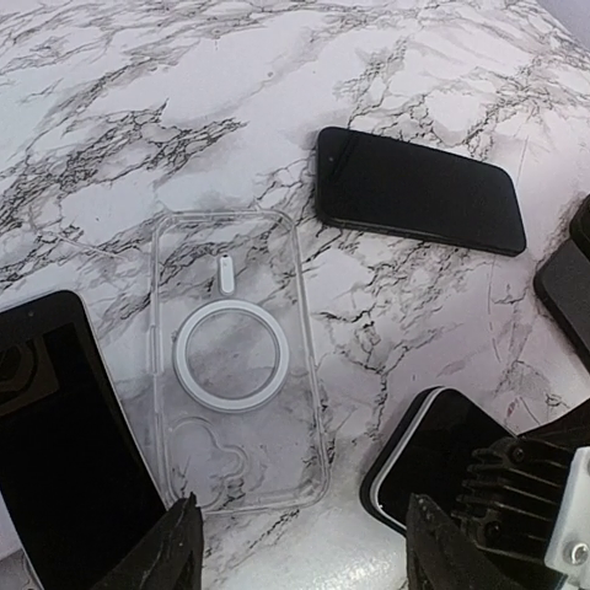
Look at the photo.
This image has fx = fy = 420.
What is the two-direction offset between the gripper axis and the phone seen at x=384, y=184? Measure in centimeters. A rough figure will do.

5 right, 5 up

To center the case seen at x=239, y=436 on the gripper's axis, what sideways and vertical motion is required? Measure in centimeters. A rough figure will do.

3 left, 5 down

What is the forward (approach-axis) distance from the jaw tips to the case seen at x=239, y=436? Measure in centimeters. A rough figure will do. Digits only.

8

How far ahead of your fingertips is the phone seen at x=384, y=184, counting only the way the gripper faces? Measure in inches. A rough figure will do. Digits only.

7

